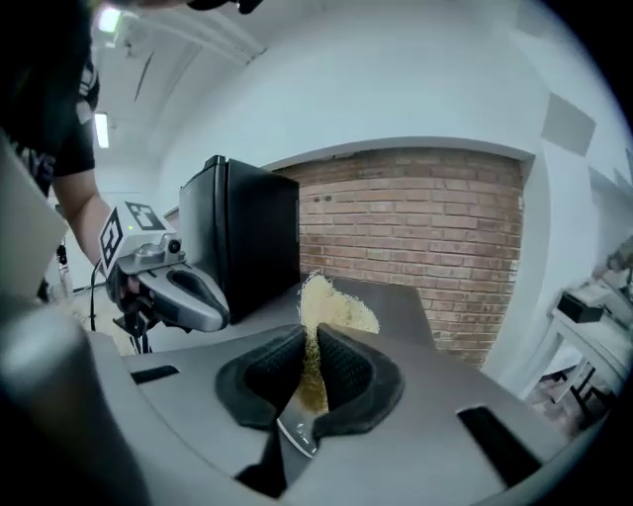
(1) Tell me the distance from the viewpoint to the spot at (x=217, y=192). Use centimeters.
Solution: Estimated at 33.4 centimeters.
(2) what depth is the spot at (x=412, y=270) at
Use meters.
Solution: Around 0.654 meters.
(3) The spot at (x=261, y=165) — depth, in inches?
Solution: 32.4 inches.
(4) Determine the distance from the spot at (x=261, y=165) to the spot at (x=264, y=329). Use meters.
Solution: Estimated: 0.889 meters.
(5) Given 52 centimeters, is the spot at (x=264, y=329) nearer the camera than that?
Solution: yes
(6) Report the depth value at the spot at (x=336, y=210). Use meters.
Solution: It's roughly 0.797 meters from the lens.
